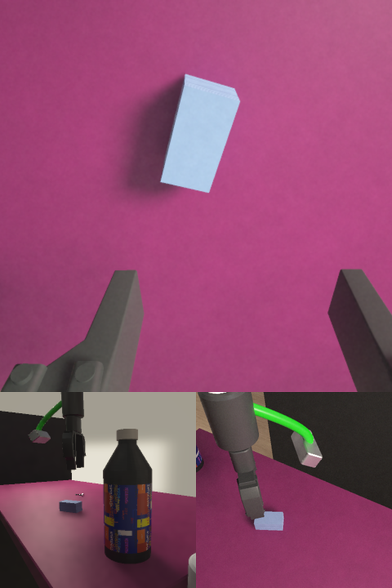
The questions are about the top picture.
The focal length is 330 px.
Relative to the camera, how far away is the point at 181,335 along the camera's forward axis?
323mm

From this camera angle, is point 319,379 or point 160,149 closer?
point 160,149

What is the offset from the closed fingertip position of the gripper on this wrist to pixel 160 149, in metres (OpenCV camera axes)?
(-0.038, -0.066, 0.101)

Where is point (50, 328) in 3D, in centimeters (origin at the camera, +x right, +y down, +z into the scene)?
(-13.7, 12.5, 31.4)

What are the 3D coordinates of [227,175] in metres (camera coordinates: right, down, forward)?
(0.023, -0.014, 0.228)

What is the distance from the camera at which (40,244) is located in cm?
25.9

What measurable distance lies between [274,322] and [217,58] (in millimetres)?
250

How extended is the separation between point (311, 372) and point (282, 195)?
24.8 centimetres

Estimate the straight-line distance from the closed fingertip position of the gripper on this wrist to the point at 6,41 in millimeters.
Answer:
180

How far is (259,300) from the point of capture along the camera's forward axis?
298 mm

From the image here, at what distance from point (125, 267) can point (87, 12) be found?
0.185 meters

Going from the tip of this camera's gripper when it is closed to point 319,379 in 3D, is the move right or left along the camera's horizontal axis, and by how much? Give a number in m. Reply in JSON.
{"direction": "right", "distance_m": 0.129}

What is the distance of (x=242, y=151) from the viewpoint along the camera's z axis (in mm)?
218

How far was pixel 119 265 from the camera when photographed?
0.891ft

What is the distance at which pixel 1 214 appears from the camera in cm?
24.3

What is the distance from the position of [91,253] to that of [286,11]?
8.55 inches

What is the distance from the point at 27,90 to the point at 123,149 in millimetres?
64

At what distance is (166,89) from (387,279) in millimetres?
253

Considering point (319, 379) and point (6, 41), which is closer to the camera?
point (6, 41)

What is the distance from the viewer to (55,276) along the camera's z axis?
0.278 metres

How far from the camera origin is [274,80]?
194 millimetres

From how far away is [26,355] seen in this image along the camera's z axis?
1.101ft

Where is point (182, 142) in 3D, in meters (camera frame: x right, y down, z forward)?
(-0.008, -0.030, 0.185)
